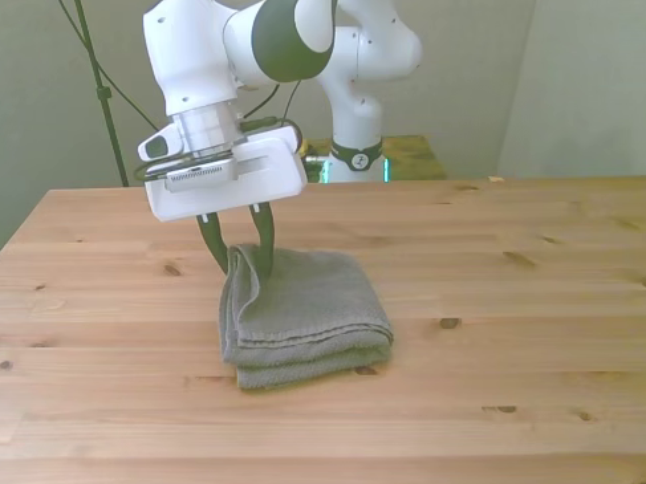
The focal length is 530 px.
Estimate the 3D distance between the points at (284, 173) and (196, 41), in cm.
17.3
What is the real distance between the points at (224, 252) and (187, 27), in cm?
27.8
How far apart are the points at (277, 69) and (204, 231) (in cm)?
22.0
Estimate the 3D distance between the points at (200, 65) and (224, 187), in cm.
14.3
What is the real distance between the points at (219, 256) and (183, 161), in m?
0.130
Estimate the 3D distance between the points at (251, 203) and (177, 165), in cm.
10.0
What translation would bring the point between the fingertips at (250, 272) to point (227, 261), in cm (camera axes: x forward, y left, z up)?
0.6, 3.0, 1.3
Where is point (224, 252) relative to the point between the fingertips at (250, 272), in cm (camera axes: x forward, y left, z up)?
0.3, 3.3, 2.6
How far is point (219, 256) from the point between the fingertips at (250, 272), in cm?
4.5
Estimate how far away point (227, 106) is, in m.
0.600
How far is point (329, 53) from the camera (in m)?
0.595
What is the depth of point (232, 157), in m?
0.621
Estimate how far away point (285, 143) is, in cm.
60.3
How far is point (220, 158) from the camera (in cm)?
61.5
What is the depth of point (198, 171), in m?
0.640
